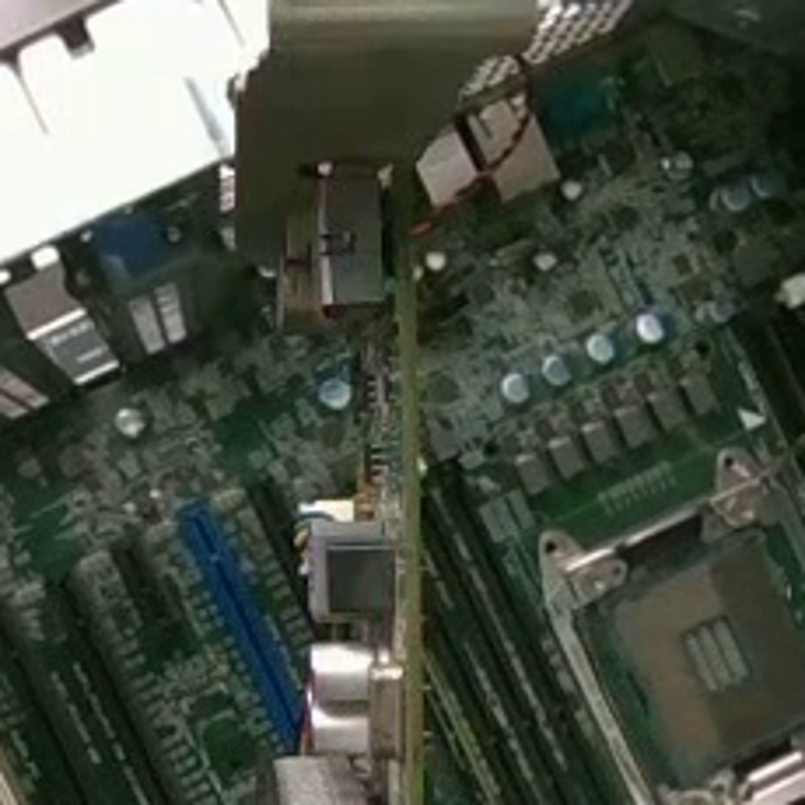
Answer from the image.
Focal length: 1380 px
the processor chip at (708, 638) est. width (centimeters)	5
